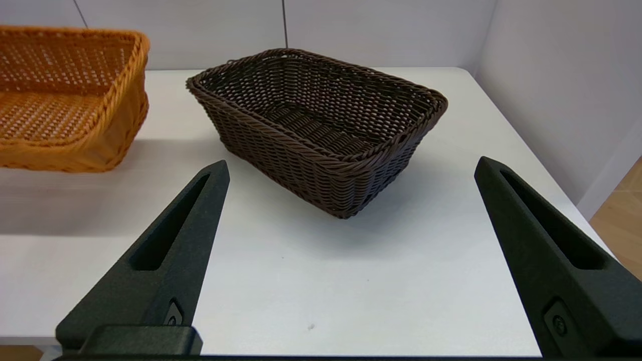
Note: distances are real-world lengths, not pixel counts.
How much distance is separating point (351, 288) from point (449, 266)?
0.107m

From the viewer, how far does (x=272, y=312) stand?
30.0 cm

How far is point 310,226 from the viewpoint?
378 mm

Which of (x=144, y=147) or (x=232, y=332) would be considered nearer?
(x=232, y=332)

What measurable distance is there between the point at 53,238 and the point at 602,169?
0.686 m

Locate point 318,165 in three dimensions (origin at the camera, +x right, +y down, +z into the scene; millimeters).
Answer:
(26, -25, 320)

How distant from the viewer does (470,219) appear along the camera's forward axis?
14.89 inches

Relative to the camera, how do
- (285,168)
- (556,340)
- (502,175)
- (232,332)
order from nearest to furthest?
(556,340) < (502,175) < (232,332) < (285,168)

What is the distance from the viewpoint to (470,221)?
14.83 inches

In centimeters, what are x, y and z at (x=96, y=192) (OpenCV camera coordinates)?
(-26.9, 0.1, 43.3)

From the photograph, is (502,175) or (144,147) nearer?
(502,175)

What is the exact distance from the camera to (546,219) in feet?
0.300

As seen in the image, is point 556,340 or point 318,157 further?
point 318,157

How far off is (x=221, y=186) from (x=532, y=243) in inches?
3.90

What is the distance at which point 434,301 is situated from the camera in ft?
0.987

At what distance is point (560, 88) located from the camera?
17.74 inches

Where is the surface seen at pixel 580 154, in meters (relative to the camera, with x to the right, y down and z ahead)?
(0.395, -0.051, 0.417)

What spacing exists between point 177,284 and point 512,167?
50.4 cm

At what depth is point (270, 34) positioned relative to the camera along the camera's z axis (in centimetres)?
68.3

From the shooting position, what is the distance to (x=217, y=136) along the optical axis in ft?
1.741

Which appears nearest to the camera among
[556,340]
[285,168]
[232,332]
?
[556,340]

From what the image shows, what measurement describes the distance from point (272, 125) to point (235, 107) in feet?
0.210

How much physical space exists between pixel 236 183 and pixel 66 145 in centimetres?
20.2
